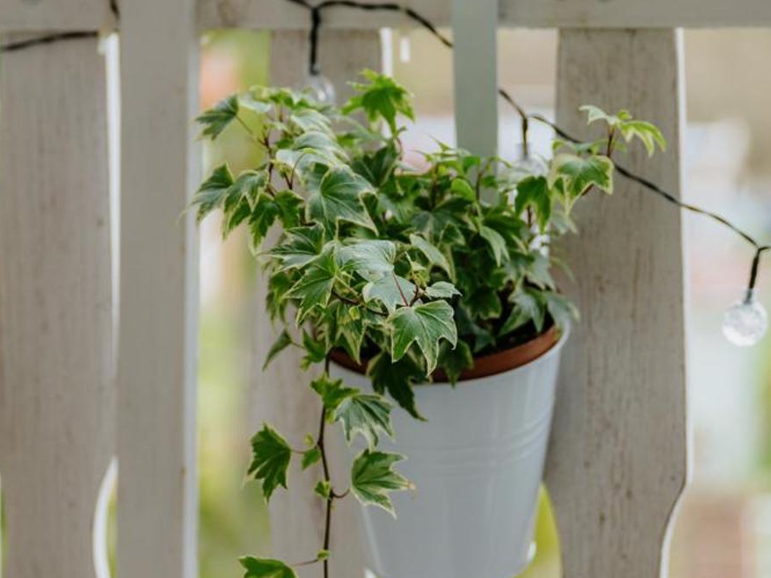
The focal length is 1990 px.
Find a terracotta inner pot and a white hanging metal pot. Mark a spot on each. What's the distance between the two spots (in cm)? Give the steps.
Terracotta inner pot: at (485, 360), depth ≈ 106.2 cm
White hanging metal pot: at (466, 476), depth ≈ 108.0 cm
Offset in the image plane ≈ 6.5 cm
Depth offset = 108.0 − 106.2 = 1.8 cm
Straight-line distance = √(offset in the image plane² + depth offset²) = √(6.5² + 1.8²) = 6.7 cm
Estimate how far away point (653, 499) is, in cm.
116.5
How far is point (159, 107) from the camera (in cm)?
119.7
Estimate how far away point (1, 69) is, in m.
1.243
